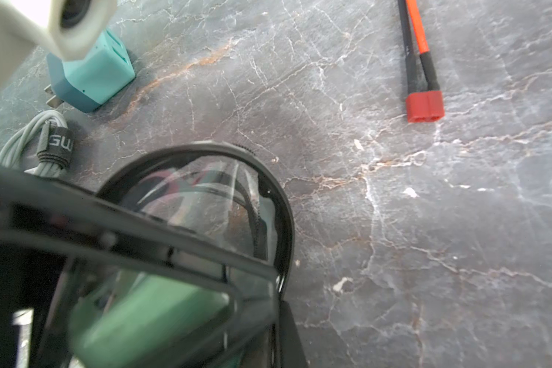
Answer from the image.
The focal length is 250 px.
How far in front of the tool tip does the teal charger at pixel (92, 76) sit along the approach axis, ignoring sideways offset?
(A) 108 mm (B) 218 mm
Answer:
A
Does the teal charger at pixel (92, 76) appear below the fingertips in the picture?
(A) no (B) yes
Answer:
A
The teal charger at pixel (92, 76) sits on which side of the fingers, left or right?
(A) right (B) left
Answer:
B
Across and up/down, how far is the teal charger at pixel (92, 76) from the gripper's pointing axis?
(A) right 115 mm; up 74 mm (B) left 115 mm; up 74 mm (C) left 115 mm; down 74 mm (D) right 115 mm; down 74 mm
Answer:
B
